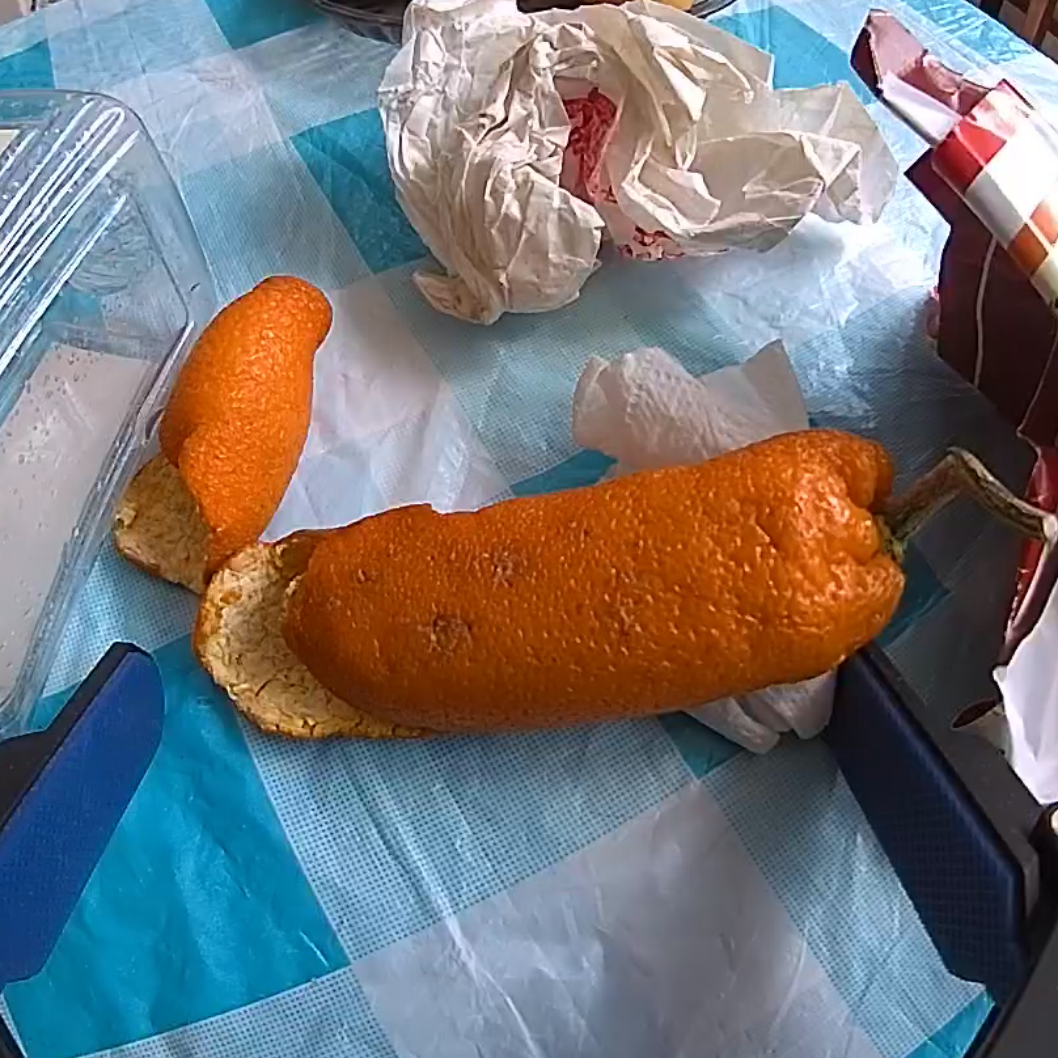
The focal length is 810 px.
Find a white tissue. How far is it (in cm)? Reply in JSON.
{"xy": [692, 402], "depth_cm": 11.4}
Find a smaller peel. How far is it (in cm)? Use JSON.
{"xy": [246, 402], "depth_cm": 11.8}
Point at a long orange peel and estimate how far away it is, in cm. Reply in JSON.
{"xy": [587, 599], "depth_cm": 9.2}
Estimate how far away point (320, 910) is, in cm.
9.3
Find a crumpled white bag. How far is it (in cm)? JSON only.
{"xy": [600, 153], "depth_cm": 14.4}
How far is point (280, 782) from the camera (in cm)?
10.2
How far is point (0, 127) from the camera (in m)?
0.098
